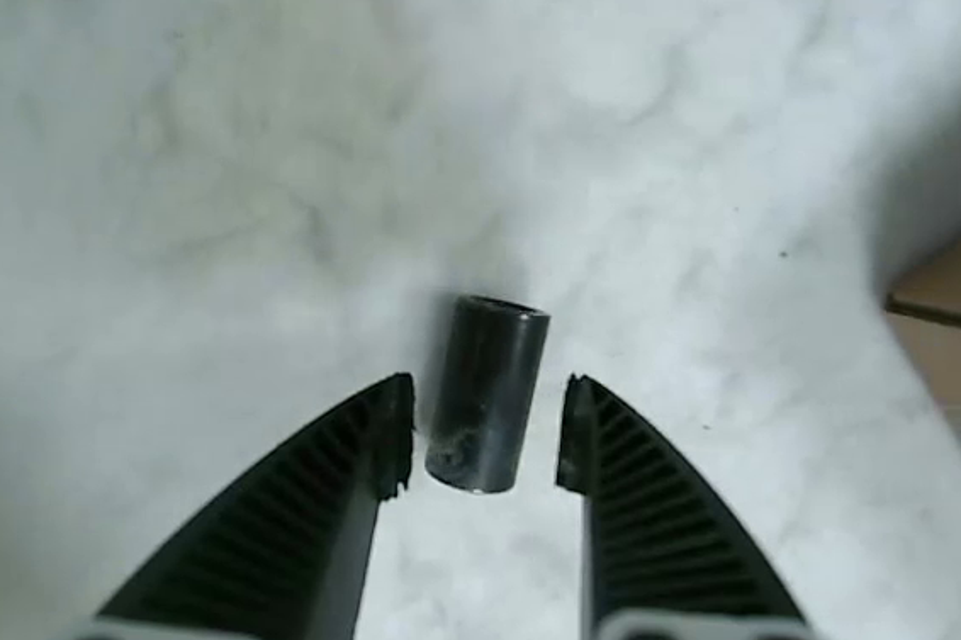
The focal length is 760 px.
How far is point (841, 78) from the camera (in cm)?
15.3
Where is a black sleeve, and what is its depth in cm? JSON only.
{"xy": [486, 389], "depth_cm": 13.6}
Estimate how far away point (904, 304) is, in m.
0.158
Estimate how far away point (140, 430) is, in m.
0.138
